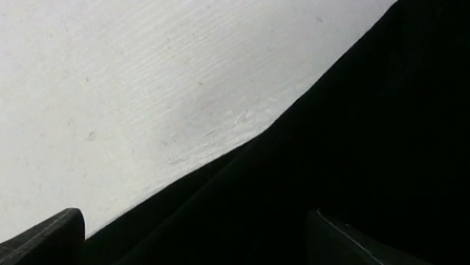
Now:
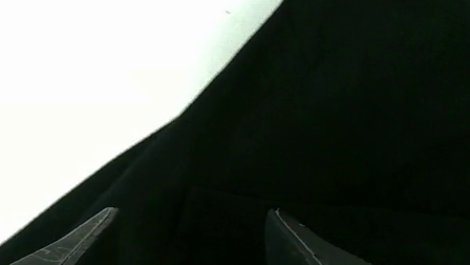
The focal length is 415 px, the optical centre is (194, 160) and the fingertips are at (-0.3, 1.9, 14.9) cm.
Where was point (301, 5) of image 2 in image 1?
[414, 12]
